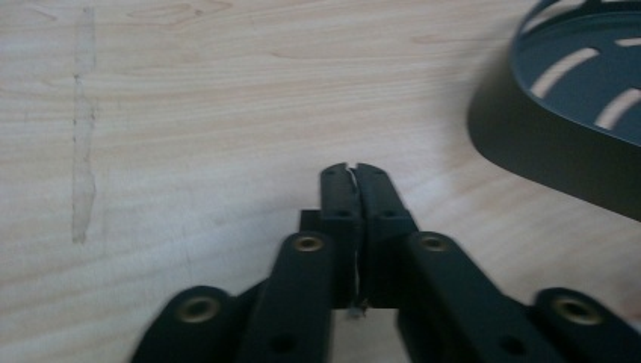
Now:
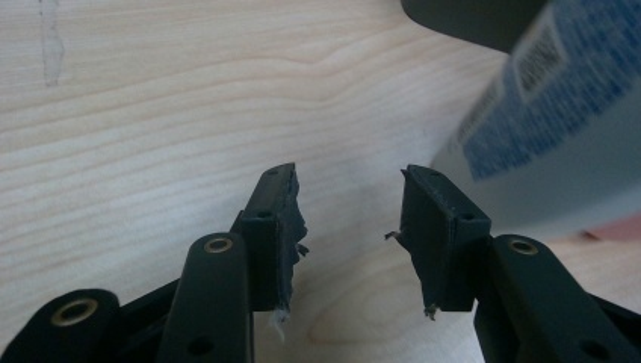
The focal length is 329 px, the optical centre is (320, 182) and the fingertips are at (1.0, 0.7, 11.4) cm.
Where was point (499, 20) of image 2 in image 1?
[590, 175]
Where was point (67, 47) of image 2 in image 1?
[98, 187]
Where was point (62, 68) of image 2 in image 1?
[92, 216]
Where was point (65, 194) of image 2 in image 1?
out of view
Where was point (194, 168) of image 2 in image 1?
out of view
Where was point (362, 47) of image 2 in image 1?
[428, 193]
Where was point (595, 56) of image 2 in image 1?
out of view
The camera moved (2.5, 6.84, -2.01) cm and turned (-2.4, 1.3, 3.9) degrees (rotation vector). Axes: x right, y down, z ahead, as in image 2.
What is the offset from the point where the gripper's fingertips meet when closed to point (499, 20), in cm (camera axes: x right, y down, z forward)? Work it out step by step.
In image 1: (590, 175)
Lens distortion: small
With the camera's turn undone = (590, 175) rotated by (2.4, -1.3, -3.9) degrees = (577, 144)
Shift in y = 144 - 20 = 124 px
Pixels from centre = 144 - 182 = -38 px
Depth = (focal length * move down - pixels from centre * move ahead) / shift = (329 * 6.84 - (-38) * (-2.01)) / 124 = (2250.36 - 76.38) / 124 = 2173.98 / 124 = 17.5 cm
Right of the camera = (x - centre x) * depth / focal length = (499 - 320) * 17.5 / 329 = 9.5 cm
Down from the camera = (y - centre y) * depth / focal length = (20 - 182) * 17.5 / 329 = -8.6 cm
Offset = (right, down, depth) - fingertips = (9.5, -8.6, 17.5) - (1.0, 0.7, 11.4) = (8.5, -9.3, 6.1) cm
Between the fingers? no
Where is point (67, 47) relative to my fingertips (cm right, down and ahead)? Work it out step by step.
In image 1: (98, 187)
Lens distortion: small
With the camera's turn undone = (98, 187) rotated by (2.4, -1.3, -3.9) degrees = (88, 189)
Shift in y = 189 - 47 = 142 px
Pixels from centre = 189 - 182 = 7 px
Depth = (focal length * move down - pixels from centre * move ahead) / shift = (329 * 6.84 - 7 * (-2.01)) / 142 = (2250.36 - (-14.07)) / 142 = 2264.43 / 142 = 15.9 cm
Right of the camera ≈ -12.4 cm
Down from the camera ≈ -6.6 cm
Offset = (right, down, depth) - fingertips = (-12.4, -6.6, 15.9) - (1.0, 0.7, 11.4) = (-13.4, -7.3, 4.5) cm
Between the fingers? no
